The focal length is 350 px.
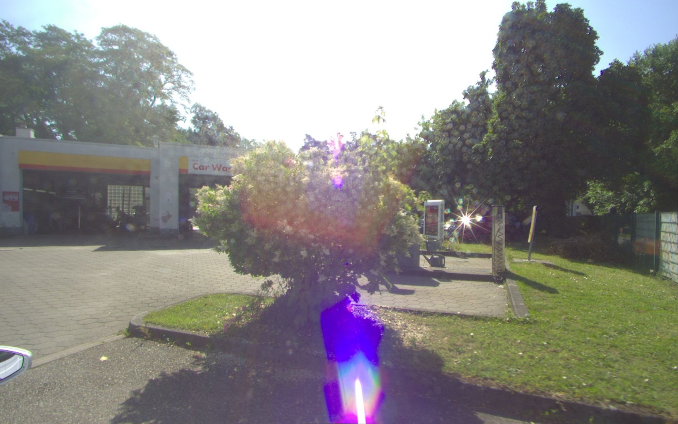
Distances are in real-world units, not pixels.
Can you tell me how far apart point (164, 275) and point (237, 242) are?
5207 millimetres

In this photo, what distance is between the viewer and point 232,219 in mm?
4152

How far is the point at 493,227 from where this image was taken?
7723 millimetres

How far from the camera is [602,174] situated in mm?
13083

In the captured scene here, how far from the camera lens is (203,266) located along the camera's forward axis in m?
9.25

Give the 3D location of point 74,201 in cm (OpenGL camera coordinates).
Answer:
(-1525, 97, -1998)

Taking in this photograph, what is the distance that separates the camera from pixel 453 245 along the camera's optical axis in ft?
43.4

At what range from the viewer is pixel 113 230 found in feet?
66.8

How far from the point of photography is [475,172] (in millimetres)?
19651

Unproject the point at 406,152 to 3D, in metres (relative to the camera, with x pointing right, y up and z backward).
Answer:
(4.94, 4.72, -25.62)

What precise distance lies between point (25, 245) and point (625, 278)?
18.1 m

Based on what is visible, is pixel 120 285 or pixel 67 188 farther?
pixel 67 188

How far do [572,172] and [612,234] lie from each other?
2.87m

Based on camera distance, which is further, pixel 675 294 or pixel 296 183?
pixel 675 294

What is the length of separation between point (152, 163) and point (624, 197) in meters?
40.8

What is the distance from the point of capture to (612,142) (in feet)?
42.9

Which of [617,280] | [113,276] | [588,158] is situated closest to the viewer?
[617,280]

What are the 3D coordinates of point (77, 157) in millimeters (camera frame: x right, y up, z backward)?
(-13115, 2912, -17355)

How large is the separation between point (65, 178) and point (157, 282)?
19.1 meters

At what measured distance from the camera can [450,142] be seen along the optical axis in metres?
19.4

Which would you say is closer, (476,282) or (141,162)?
(476,282)

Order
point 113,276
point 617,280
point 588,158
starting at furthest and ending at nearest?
point 588,158
point 113,276
point 617,280

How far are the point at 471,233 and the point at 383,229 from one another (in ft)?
42.4
